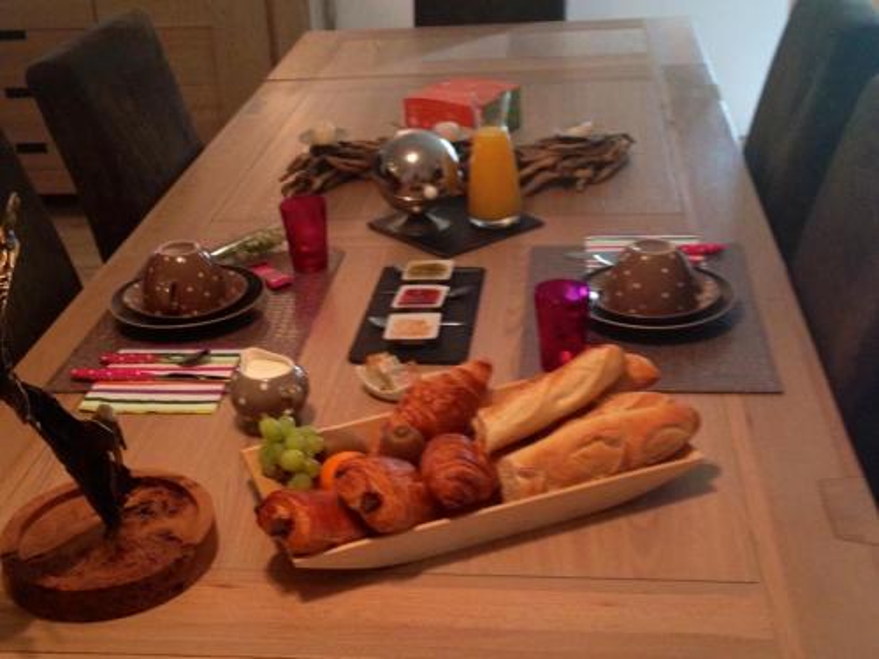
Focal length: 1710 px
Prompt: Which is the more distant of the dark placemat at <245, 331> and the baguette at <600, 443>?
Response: The dark placemat.

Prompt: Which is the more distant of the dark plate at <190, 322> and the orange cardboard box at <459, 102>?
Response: The orange cardboard box.

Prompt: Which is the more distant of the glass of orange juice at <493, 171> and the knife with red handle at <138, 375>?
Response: The glass of orange juice.

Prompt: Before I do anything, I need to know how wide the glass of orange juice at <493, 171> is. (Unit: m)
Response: 0.08 meters.

